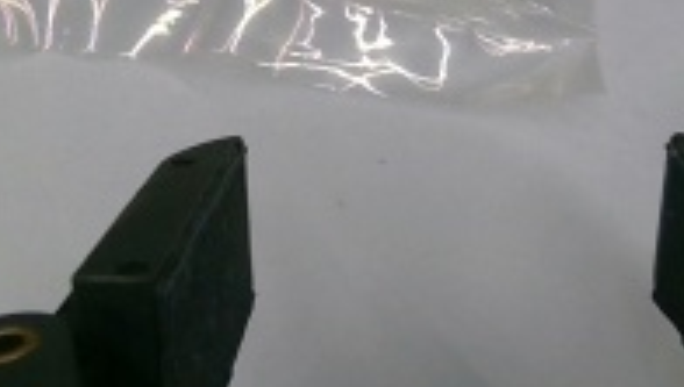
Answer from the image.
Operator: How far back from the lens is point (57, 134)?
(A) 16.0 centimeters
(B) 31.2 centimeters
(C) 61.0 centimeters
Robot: A
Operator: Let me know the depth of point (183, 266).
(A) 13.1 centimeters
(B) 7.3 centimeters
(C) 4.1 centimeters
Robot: B
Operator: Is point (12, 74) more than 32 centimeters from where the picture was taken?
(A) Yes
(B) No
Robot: B
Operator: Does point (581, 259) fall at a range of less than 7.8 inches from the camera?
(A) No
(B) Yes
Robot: B
